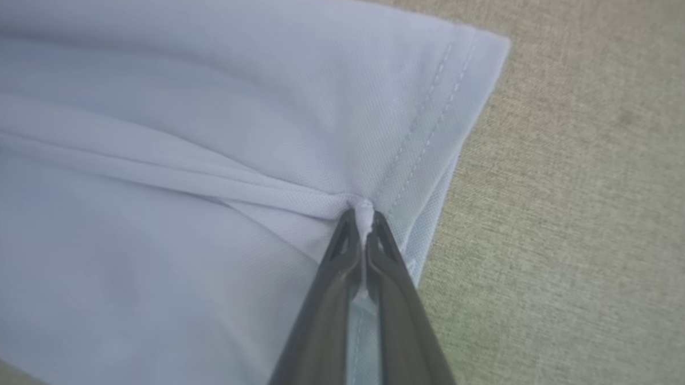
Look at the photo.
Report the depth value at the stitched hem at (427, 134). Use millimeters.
102
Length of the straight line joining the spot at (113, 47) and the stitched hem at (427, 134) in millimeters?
124
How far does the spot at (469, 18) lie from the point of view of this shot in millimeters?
110
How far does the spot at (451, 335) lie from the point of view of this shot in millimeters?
103
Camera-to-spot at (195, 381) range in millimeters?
103
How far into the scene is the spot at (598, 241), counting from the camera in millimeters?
103
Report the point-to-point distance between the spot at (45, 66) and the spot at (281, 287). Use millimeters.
127
